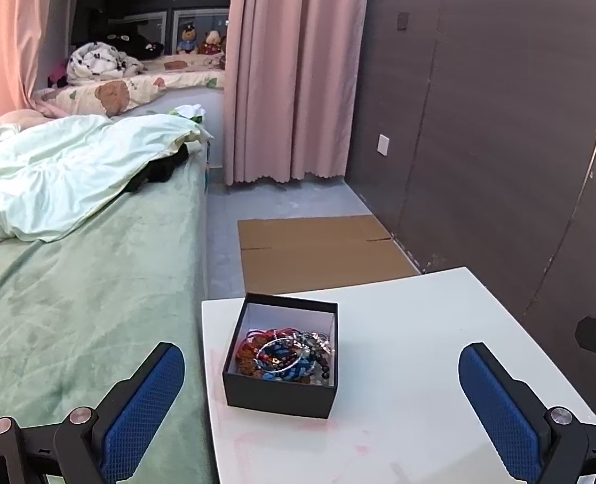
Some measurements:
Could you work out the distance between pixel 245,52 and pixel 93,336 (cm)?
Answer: 147.1
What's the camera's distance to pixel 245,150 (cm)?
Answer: 167.2
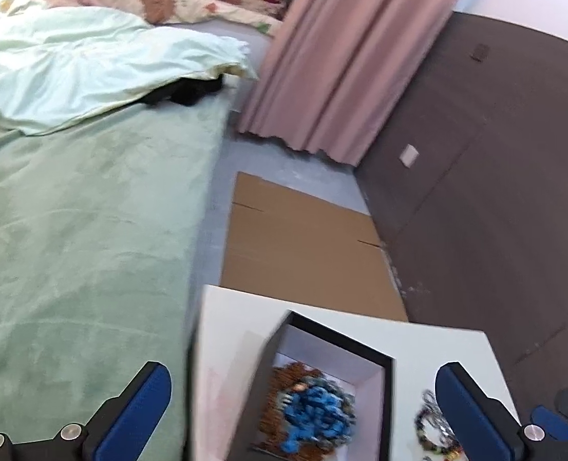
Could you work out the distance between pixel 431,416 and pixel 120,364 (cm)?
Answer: 31.4
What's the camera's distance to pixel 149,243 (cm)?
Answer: 30.7
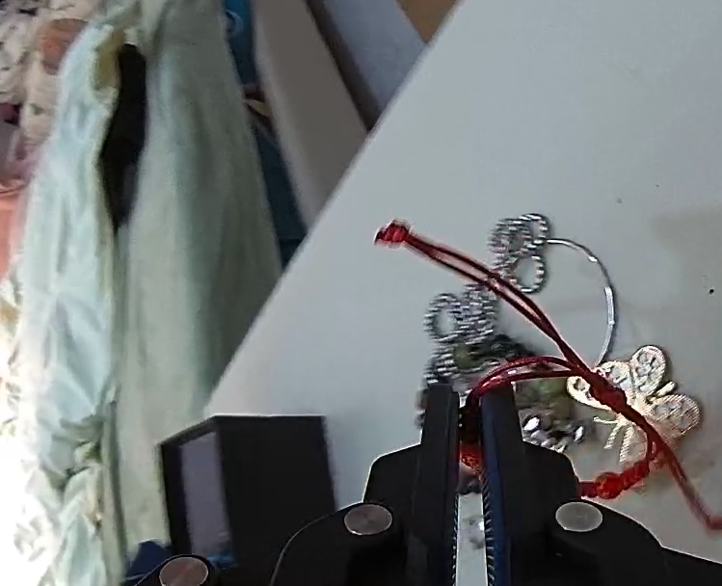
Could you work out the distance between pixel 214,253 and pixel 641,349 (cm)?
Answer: 47.1
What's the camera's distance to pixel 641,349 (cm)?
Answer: 15.3
